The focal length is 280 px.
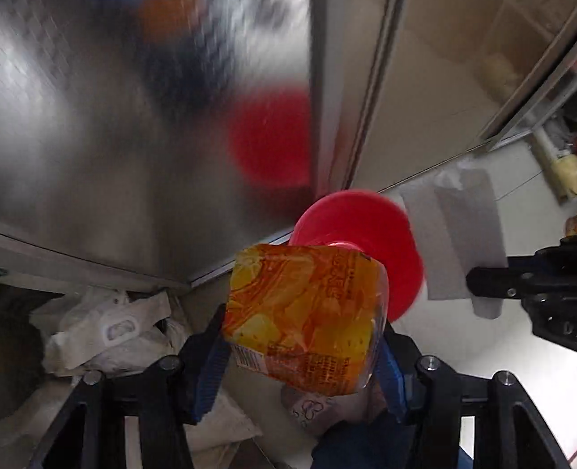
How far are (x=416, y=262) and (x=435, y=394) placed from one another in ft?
1.105

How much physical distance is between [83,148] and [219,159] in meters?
0.117

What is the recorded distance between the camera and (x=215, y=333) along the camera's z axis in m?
0.086

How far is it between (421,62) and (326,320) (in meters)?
0.249

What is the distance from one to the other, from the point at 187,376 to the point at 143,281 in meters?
0.380

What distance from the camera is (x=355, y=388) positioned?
0.075 m

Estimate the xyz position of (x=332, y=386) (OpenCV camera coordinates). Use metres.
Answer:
(0.013, 0.048, 0.075)

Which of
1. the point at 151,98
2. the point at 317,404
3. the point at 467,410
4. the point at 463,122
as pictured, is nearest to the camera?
the point at 467,410

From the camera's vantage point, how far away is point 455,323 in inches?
20.29

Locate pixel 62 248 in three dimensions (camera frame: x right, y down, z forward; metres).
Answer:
(-0.226, 0.013, 0.204)

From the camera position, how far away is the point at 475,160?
0.602m

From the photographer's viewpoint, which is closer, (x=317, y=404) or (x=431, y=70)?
(x=431, y=70)

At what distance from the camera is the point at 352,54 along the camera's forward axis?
0.165 m

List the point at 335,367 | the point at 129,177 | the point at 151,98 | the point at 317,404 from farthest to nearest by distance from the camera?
the point at 317,404
the point at 129,177
the point at 151,98
the point at 335,367

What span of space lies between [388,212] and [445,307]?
31.9 centimetres

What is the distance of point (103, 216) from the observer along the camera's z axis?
0.672ft

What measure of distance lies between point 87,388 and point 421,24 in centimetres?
27.8

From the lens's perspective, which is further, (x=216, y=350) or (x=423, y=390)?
(x=216, y=350)

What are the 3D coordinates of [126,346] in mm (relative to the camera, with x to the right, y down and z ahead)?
(-265, 181, 361)

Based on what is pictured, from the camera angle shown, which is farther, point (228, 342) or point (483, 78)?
point (483, 78)

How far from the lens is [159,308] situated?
0.440m

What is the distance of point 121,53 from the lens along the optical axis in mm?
91

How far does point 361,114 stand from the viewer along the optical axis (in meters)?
0.253
